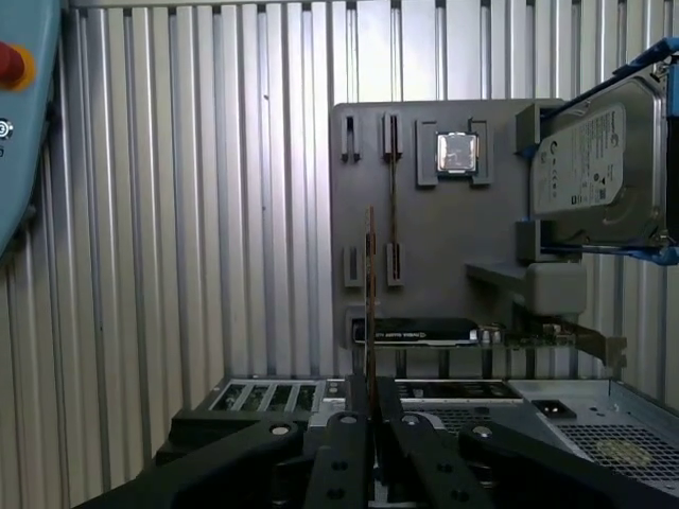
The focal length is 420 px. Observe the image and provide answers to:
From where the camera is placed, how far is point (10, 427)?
38.8cm

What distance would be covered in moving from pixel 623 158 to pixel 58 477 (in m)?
0.525

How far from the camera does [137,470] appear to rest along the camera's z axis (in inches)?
15.28

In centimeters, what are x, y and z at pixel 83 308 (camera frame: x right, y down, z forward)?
(-23.5, 4.4, 38.0)

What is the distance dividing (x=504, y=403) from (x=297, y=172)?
25.4 cm

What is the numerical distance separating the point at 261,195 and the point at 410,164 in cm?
13.3

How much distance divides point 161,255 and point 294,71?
202 mm

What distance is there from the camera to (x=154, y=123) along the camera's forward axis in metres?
0.370

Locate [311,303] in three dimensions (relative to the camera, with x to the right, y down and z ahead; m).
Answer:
(-0.026, 0.040, 0.377)

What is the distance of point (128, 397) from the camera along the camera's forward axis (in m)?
0.384

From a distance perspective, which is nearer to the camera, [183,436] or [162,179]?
[183,436]

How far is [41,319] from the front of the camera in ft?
1.251

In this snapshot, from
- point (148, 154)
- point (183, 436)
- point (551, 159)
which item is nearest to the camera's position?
point (183, 436)

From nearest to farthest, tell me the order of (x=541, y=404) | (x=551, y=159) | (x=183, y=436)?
(x=183, y=436) → (x=551, y=159) → (x=541, y=404)

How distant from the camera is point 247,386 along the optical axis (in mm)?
360

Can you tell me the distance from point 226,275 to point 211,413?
0.480ft

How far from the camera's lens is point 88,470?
0.388 m

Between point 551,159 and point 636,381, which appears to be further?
point 636,381

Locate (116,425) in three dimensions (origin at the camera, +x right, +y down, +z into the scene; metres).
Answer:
(-0.208, 0.155, 0.386)

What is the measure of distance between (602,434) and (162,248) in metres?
0.382

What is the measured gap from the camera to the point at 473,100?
0.358 meters

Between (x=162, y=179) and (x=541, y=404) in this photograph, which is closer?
(x=541, y=404)

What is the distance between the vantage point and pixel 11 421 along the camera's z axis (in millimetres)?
388
